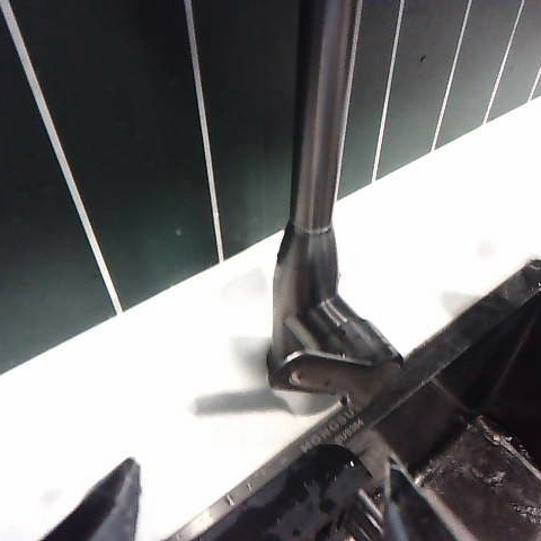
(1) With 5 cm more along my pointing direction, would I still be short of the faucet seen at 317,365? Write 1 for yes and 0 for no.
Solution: 1
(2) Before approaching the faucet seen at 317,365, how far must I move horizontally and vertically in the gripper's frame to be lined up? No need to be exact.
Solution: 1 cm to the right / 7 cm down
